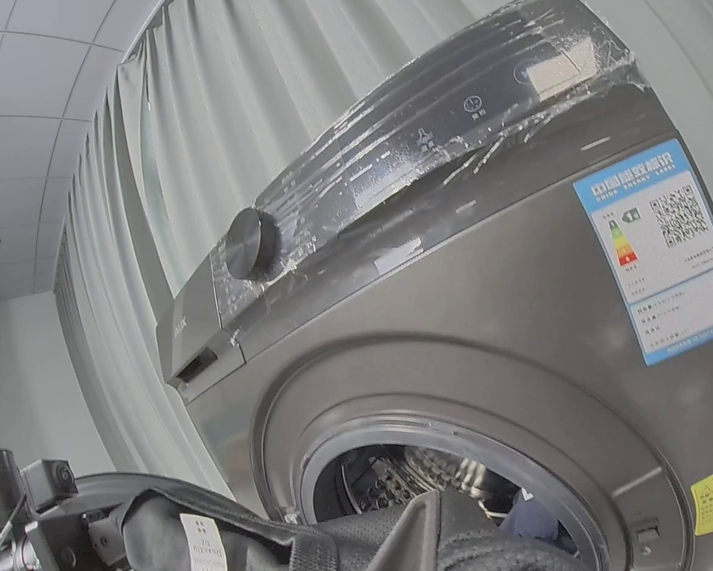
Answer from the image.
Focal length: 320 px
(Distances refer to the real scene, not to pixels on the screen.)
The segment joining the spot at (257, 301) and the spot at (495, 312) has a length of 20 cm.
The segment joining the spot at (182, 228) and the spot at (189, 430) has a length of 87 cm.
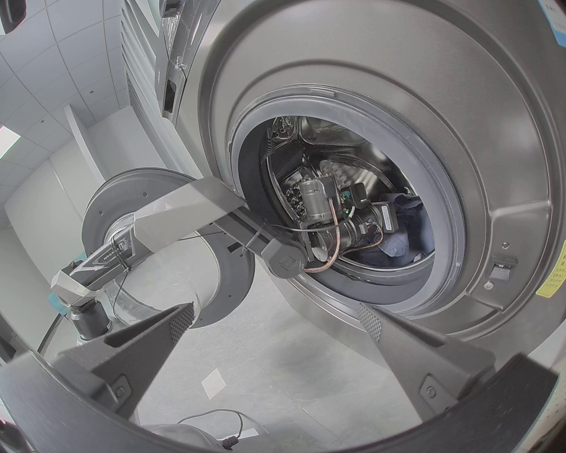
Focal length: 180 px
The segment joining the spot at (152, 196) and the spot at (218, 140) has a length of 18 cm.
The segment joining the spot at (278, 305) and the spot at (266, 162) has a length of 61 cm.
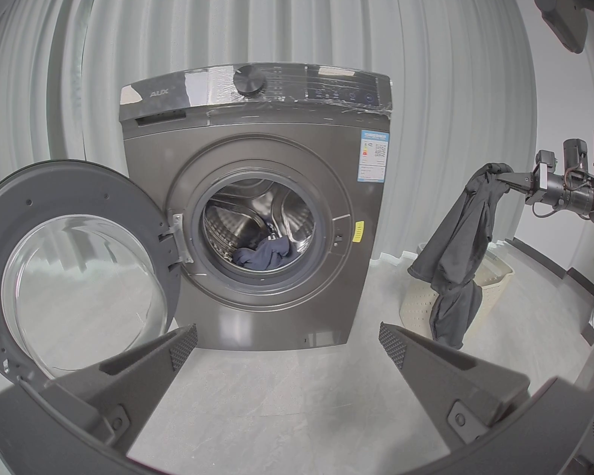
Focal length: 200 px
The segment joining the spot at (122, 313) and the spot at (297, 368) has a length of 56 cm.
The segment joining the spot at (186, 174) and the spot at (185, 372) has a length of 65 cm.
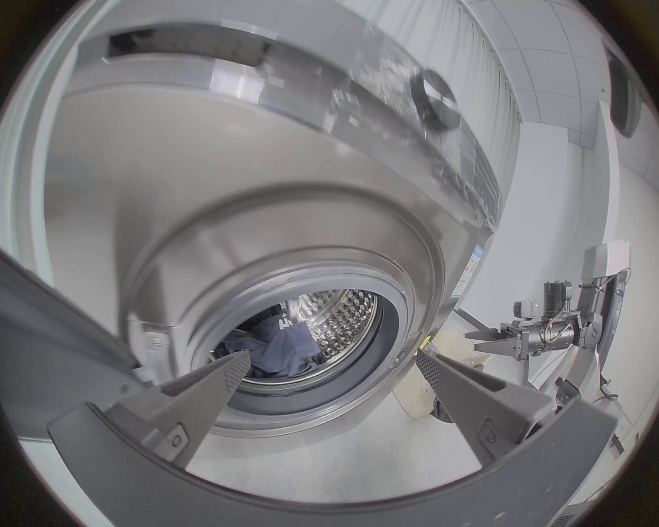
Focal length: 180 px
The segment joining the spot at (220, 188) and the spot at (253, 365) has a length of 40 cm.
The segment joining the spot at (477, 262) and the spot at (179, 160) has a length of 44 cm.
